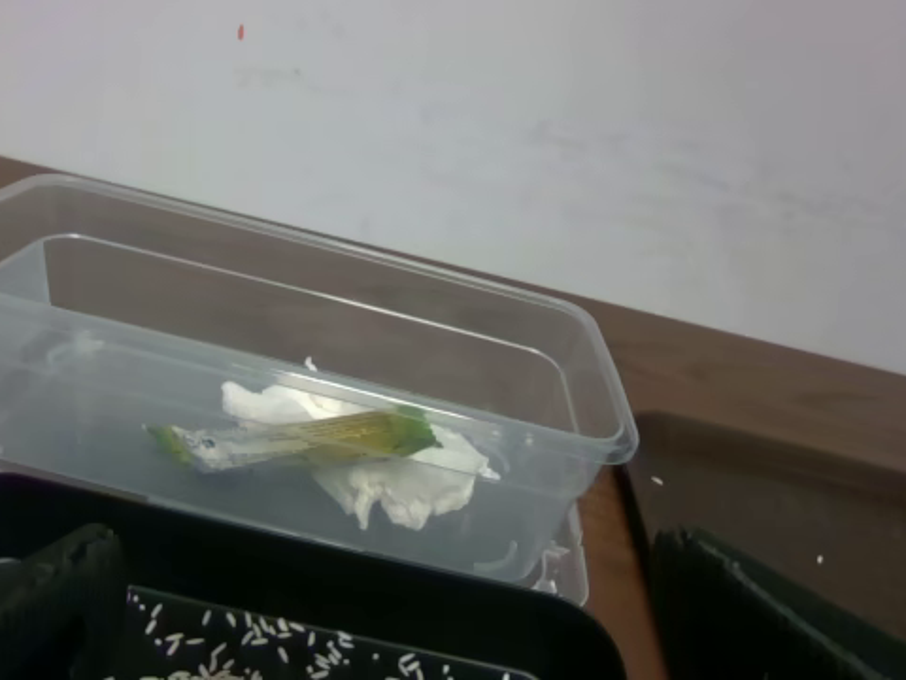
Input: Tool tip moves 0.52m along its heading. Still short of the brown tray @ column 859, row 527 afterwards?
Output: no
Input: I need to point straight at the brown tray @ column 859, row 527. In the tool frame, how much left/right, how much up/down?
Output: The gripper should go 30.6cm to the right and 20.9cm down.
